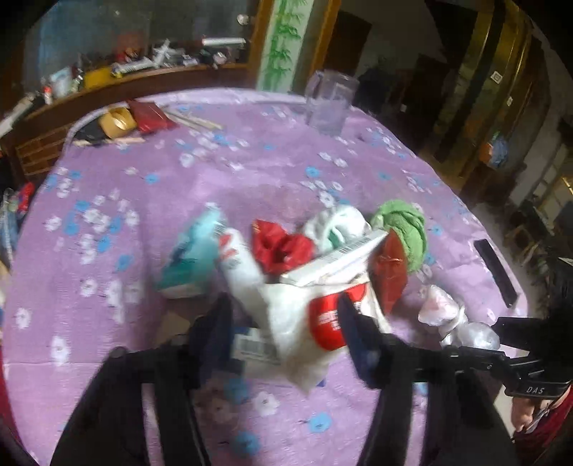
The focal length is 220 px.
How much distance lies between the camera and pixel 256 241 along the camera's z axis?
201 mm

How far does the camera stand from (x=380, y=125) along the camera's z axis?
0.597m

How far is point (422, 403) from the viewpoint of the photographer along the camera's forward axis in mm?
137

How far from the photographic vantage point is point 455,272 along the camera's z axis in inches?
10.42

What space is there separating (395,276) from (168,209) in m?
0.249

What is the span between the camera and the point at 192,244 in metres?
0.162

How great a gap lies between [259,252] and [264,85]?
93.6 centimetres

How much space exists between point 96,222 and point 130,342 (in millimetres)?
157

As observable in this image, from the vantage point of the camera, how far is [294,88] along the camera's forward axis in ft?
2.795

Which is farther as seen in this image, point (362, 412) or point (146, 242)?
point (146, 242)

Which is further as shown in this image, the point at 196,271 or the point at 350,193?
the point at 350,193

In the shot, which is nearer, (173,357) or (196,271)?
(173,357)

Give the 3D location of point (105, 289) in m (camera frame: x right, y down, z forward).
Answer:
(-0.170, 0.047, 0.154)

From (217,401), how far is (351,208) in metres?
0.203

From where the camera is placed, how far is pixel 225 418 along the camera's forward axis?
11.8 cm

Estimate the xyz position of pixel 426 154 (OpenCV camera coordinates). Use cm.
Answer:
(132.3, -79.7, 163.1)

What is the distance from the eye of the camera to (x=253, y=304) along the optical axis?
0.538ft

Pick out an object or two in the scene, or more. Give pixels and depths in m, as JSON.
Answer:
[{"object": "white-and-red packet", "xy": [311, 315], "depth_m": 0.137}]
